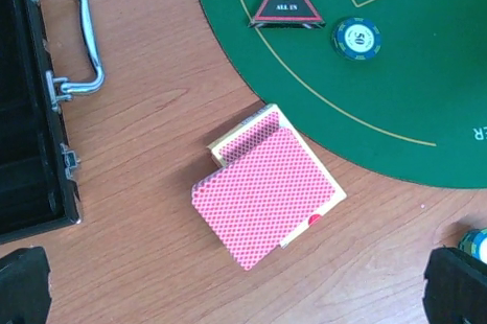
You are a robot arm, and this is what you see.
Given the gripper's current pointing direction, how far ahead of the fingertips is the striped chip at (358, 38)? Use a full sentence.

Counting only the direction the gripper points, the striped chip at (358, 38) is ahead of the jaw tips by 28.6 cm.

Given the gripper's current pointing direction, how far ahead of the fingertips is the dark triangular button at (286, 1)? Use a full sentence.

Counting only the direction the gripper points, the dark triangular button at (286, 1) is ahead of the jaw tips by 30.2 cm.

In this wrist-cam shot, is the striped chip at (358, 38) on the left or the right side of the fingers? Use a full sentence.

For alignment with the striped chip at (358, 38), the direction of travel is right.

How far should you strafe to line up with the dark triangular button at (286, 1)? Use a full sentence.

The side offset from the fingertips to the dark triangular button at (286, 1) works out to 4.4 cm to the right.

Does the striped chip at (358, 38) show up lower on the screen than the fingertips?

No.

